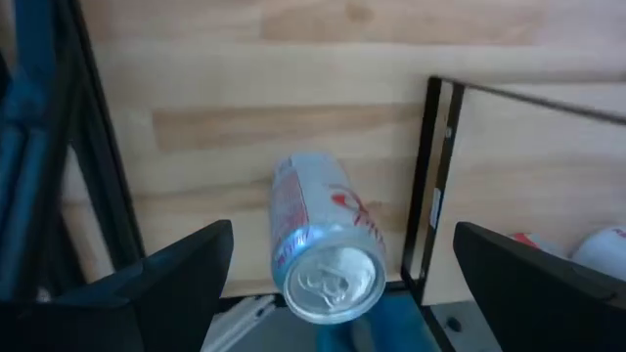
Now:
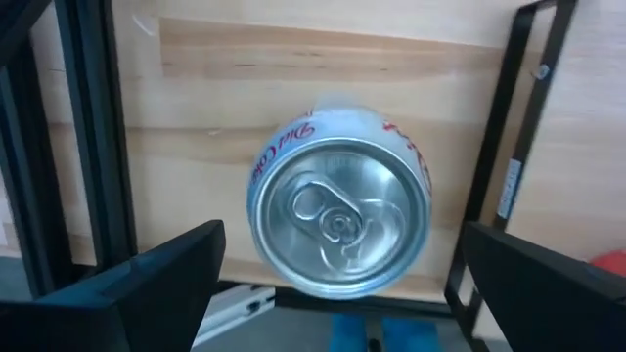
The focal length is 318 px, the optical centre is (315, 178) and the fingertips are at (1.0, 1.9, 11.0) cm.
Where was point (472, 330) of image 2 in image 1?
[422, 298]
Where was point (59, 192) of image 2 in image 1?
[76, 253]
